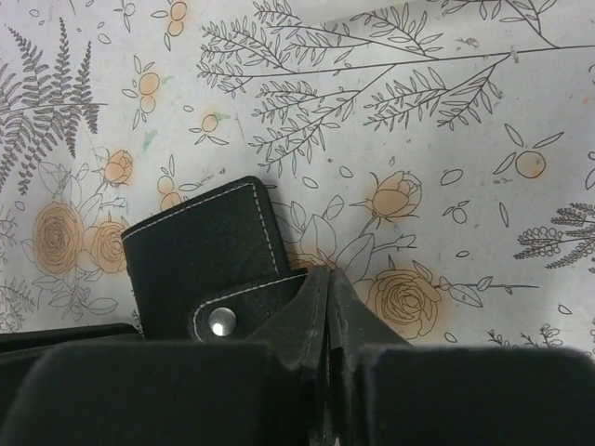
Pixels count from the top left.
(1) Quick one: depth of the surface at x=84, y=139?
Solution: 21.8 cm.
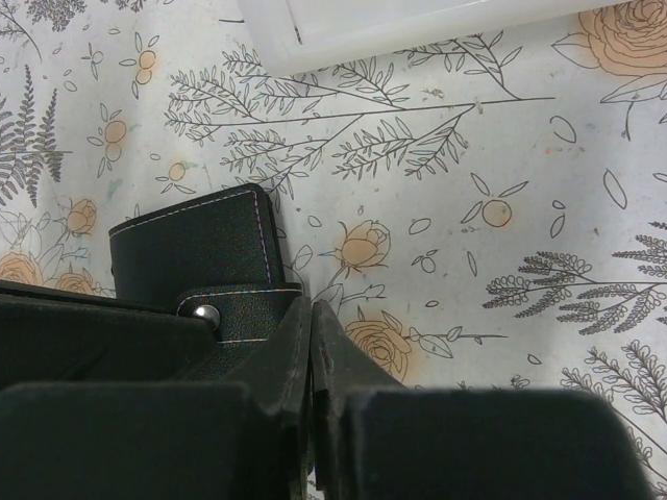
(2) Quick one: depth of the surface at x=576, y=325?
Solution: 14.2 cm.
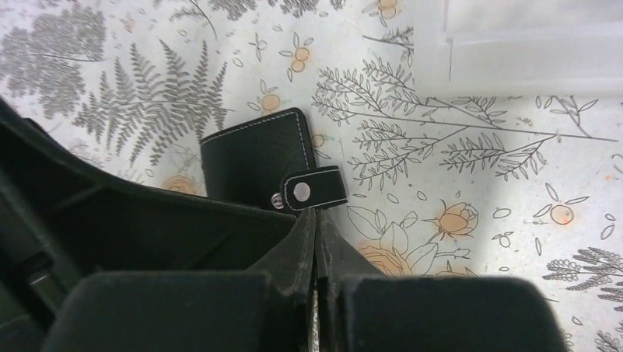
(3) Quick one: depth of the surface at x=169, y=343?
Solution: 3.0 cm.
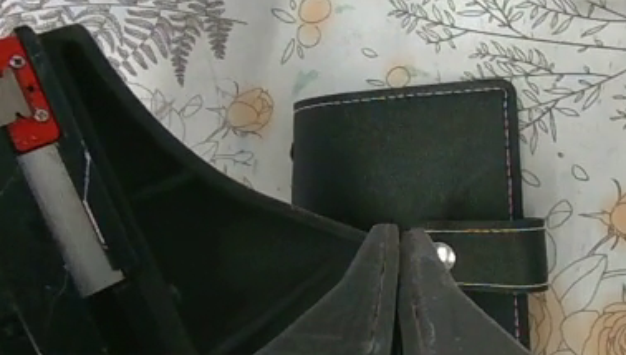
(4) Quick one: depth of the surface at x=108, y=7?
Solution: 30.2 cm.
